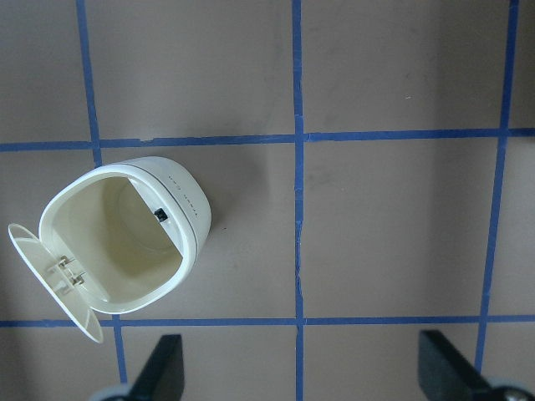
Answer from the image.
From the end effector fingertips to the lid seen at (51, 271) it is 10.5 inches.
